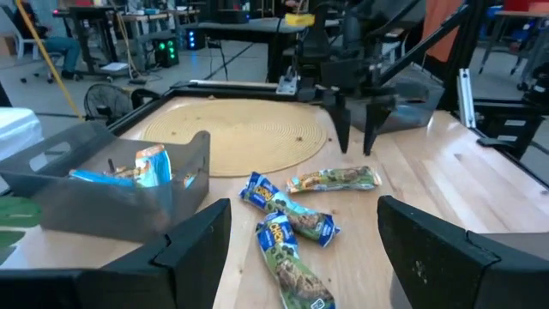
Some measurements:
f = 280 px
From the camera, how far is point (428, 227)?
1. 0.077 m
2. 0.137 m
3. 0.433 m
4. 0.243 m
1
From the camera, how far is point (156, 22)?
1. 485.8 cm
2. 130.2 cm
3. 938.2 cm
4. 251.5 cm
1
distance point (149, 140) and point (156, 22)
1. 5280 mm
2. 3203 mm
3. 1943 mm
1
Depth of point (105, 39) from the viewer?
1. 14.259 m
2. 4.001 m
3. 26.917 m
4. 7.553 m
2
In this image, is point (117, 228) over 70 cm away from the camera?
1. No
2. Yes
1
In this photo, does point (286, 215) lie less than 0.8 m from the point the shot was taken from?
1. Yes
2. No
1
